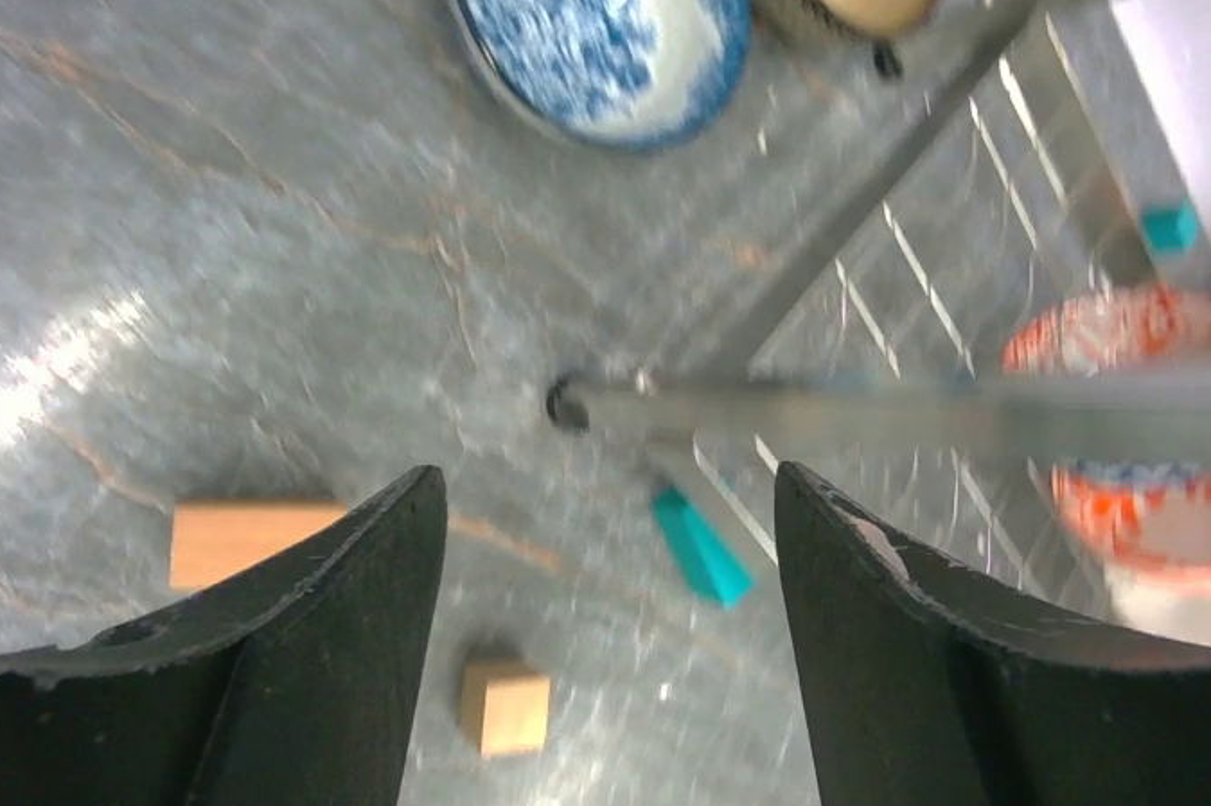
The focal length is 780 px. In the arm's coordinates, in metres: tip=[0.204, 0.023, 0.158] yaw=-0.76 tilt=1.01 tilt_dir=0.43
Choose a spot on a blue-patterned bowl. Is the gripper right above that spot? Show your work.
Blue-patterned bowl: at (602, 33)
Where the gripper would land: (397, 447)
Error right in the picture ≈ 0.078 m
Error up in the picture ≈ 0.164 m
Picture right, in the arm's axes = (cos(yaw), sin(yaw)) = (cos(-0.76), sin(-0.76)) = (0.725, -0.689)
Picture up, in the arm's axes = (-sin(yaw), cos(yaw)) = (0.689, 0.725)
Move = error right × picture right + error up × picture up = 0.078 × (0.725, -0.689) + 0.164 × (0.689, 0.725) = (0.170, 0.065) m
Target = tip + move = (0.204, 0.023) + (0.170, 0.065) = (0.374, 0.088) m
Distance to move = √(0.170² + 0.065²) = 0.182 m
Lined up (within 0.02 m)? 0.182 ≥ 0.02, so no
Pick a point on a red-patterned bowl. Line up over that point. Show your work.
Red-patterned bowl: at (1206, 532)
Where the gripper would land: (397, 447)
Error right in the picture ≈ 0.404 m
Error up in the picture ≈ -0.056 m
Picture right, in the arm's axes = (cos(yaw), sin(yaw)) = (cos(-0.76), sin(-0.76)) = (0.725, -0.689)
Picture up, in the arm's axes = (-sin(yaw), cos(yaw)) = (0.689, 0.725)
Move = error right × picture right + error up × picture up = 0.404 × (0.725, -0.689) + (-0.056) × (0.689, 0.725) = (0.254, -0.319) m
Target = tip + move = (0.204, 0.023) + (0.254, -0.319) = (0.458, -0.296) m
Distance to move = √(0.254² + (-0.319)²) = 0.408 m
Lined up already (within 0.02 m)? 0.408 ≥ 0.02, so no
